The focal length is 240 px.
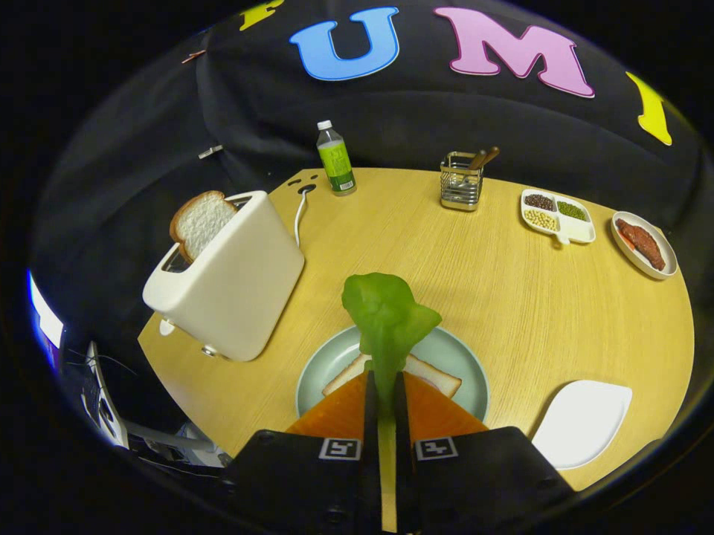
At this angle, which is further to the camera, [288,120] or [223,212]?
[288,120]

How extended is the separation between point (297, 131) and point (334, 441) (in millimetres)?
898

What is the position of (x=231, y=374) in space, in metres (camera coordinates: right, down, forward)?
(-0.199, 0.182, 0.304)

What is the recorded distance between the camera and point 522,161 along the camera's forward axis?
0.458m

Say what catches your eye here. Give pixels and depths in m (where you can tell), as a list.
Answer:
- green-labelled bottle (336, 159): 0.502 m
- pale green plate (460, 355): 0.229 m
- white toaster (233, 283): 0.256 m
- white tray (582, 421)
- metal utensil holder (462, 181): 0.396 m

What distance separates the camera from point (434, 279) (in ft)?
1.127

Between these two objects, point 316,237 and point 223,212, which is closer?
point 223,212

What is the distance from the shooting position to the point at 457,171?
37.8 cm

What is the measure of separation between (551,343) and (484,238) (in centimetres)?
23.2

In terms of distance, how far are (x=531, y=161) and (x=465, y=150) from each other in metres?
0.178

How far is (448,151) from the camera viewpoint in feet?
1.801

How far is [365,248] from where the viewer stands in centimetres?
43.0

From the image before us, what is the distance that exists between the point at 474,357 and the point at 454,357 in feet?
0.084

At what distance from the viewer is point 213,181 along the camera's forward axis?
803 millimetres

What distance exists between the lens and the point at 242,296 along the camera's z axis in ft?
0.889

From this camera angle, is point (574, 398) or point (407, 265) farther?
point (407, 265)

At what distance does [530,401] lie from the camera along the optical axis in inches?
7.15

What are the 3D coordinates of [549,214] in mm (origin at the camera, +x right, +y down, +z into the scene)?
(365, -125, 353)
